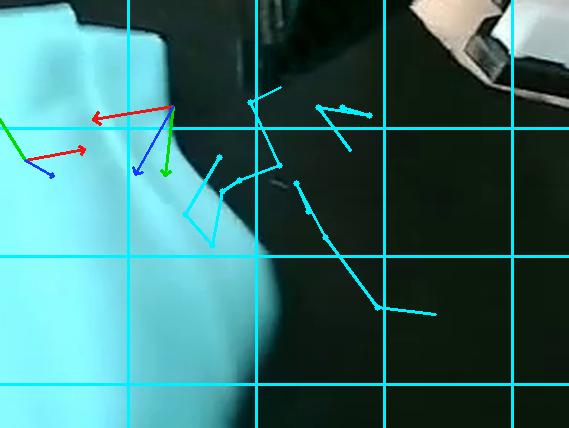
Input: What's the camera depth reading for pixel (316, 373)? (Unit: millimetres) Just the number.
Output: 162
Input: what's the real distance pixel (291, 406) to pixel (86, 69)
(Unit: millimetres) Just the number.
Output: 84
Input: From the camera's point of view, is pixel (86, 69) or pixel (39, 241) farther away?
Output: pixel (86, 69)
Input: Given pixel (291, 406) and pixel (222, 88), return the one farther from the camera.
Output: pixel (222, 88)
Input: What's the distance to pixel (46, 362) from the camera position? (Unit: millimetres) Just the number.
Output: 145
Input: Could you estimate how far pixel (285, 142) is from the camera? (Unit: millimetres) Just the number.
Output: 194
